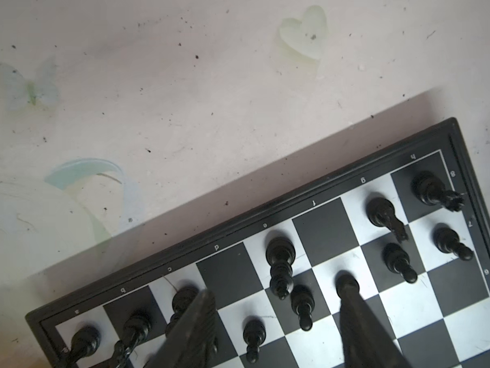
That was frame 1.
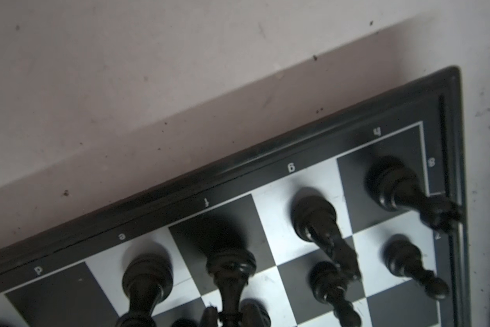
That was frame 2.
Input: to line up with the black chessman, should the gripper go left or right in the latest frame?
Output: Left.
